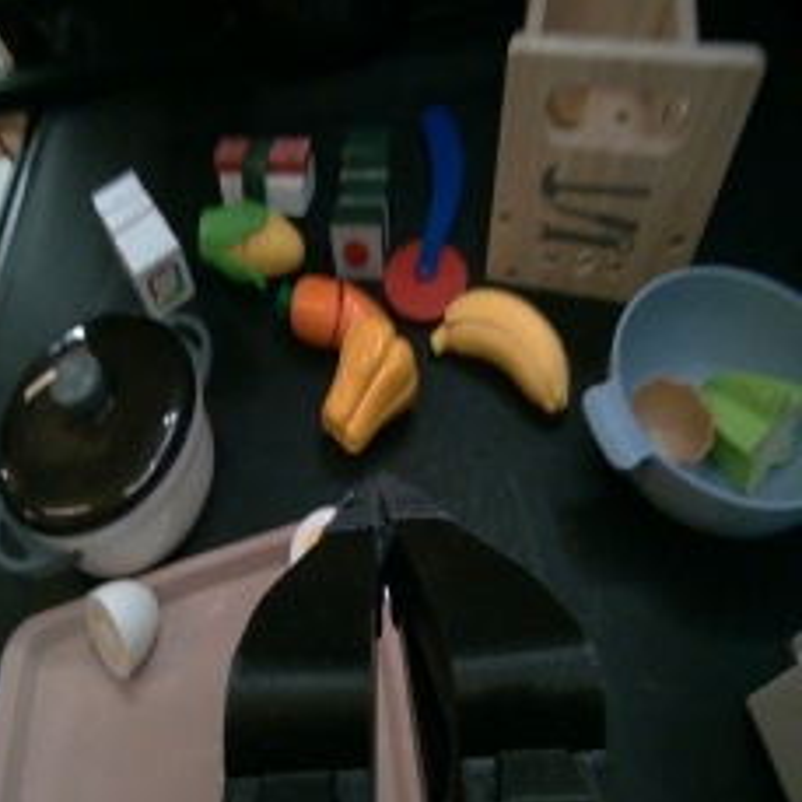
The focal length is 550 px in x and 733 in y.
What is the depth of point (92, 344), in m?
0.316
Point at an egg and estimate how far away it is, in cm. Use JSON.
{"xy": [124, 625], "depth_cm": 27.8}
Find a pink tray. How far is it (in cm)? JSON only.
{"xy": [64, 782], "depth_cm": 27.1}
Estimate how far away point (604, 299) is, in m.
0.387
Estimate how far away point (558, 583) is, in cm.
29.7
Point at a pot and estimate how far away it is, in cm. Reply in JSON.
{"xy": [99, 432], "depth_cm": 28.7}
